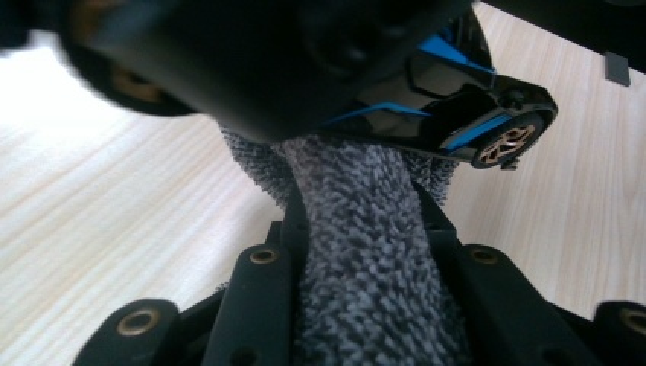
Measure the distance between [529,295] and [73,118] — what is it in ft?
0.780

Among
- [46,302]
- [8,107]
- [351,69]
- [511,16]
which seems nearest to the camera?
[351,69]

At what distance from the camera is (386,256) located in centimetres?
6.4

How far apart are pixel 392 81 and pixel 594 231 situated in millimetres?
221

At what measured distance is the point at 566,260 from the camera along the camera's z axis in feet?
0.652

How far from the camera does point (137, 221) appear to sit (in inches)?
6.69

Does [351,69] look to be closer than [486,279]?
Yes

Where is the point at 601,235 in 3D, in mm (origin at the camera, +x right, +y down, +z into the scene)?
(180, 34, 212)

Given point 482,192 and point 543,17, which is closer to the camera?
point 482,192

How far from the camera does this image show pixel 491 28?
32.0 cm

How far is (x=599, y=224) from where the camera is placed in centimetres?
21.6

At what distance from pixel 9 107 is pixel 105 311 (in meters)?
0.141

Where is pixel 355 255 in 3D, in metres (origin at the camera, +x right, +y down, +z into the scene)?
(0.006, 0.014, 0.065)

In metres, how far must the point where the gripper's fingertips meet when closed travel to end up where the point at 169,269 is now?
0.102

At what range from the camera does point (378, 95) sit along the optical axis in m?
0.075

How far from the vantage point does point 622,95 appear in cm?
29.8

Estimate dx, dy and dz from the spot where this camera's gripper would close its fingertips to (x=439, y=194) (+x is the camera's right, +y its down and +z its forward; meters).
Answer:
(0.034, -0.003, 0.011)

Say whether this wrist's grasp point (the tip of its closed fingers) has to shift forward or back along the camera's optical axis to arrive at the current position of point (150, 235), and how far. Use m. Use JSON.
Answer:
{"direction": "forward", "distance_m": 0.054}

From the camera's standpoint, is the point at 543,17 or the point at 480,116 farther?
the point at 543,17

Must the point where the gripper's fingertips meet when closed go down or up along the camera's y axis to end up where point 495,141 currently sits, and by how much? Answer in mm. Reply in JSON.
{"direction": "up", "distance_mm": 19}

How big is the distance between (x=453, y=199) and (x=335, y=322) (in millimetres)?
170

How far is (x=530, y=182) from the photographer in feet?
0.743

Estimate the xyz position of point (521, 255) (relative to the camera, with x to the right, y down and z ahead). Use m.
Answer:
(0.118, 0.043, 0.195)

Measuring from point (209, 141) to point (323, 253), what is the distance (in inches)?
6.14

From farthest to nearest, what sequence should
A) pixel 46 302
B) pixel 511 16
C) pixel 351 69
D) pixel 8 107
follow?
pixel 511 16 > pixel 8 107 > pixel 46 302 > pixel 351 69

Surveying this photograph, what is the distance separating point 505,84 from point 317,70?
6.4 centimetres

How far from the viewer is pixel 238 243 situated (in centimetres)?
17.2
